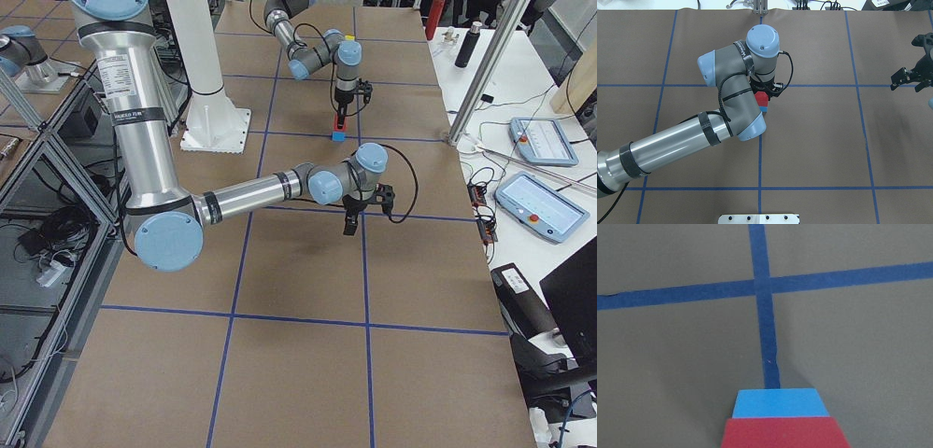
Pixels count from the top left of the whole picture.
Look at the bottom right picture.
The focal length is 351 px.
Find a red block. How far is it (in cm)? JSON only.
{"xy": [788, 444], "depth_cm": 14.2}
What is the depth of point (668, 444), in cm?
22.3
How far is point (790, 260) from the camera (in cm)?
21.9
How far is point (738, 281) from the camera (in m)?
0.220
